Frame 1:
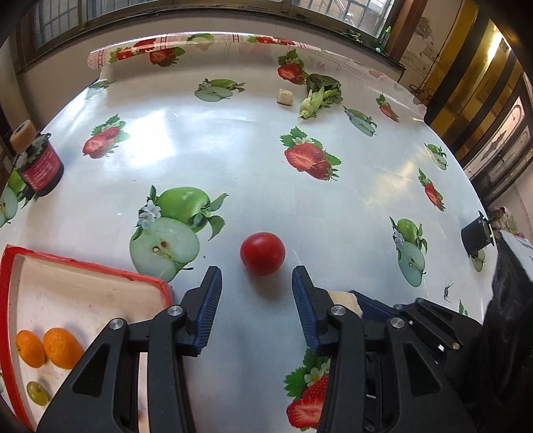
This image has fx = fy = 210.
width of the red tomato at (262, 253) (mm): 32
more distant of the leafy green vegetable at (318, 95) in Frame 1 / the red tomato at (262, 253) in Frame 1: leafy green vegetable
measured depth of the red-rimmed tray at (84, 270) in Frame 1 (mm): 120
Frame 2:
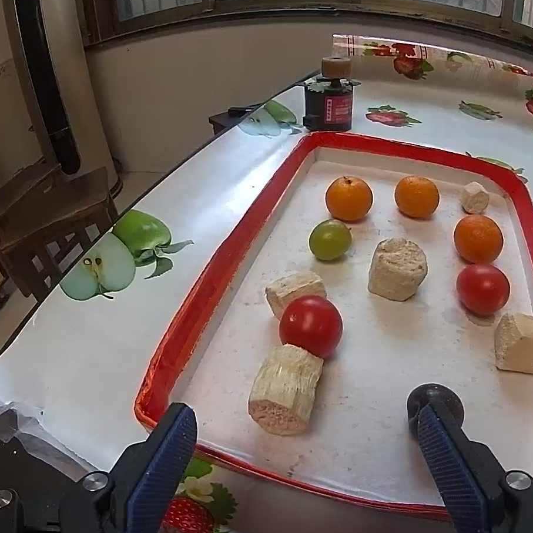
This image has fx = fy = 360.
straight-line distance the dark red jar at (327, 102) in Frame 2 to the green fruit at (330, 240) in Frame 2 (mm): 235
